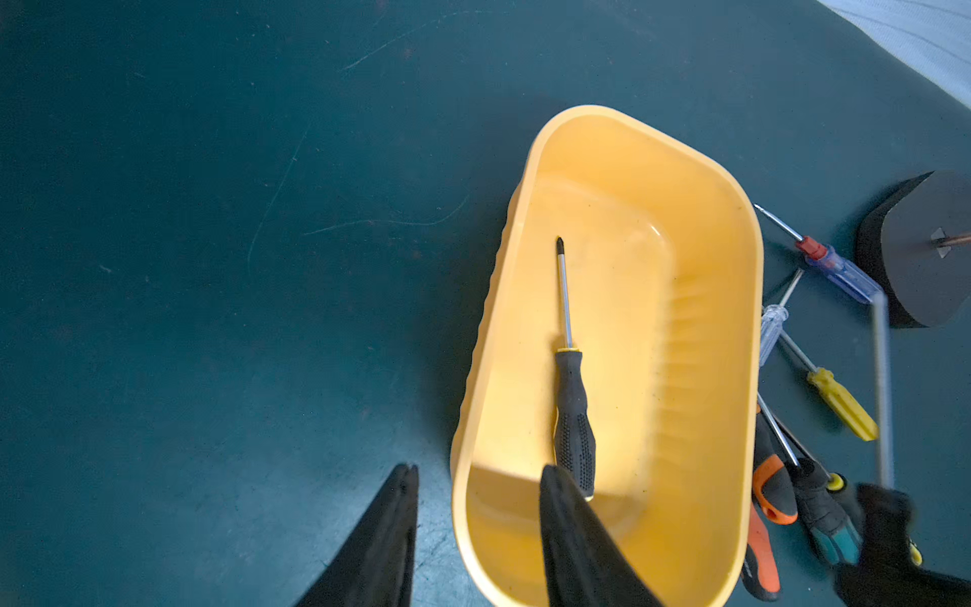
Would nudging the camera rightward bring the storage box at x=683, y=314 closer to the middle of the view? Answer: Yes
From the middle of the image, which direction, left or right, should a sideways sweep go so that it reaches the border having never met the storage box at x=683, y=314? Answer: Left
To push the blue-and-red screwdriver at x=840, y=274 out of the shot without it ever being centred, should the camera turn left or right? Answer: Left
